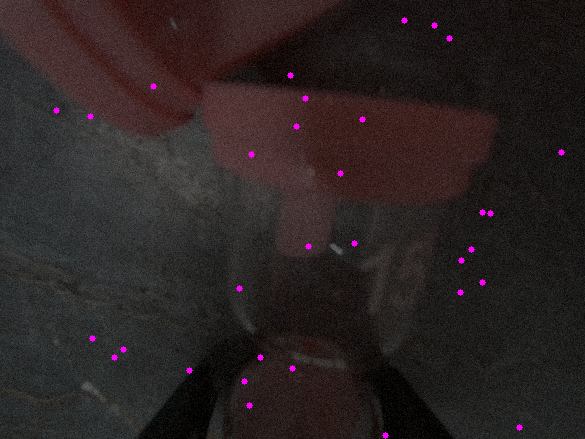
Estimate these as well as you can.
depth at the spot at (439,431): 2.7 inches
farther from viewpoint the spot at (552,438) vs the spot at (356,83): the spot at (552,438)
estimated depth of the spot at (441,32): 2.5 inches
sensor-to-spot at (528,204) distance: 3.0 inches
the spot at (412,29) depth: 2.5 inches
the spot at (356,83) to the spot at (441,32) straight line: 0.8 inches
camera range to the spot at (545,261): 3.3 inches
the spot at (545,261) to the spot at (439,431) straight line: 2.1 inches
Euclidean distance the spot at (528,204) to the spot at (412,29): 2.0 inches
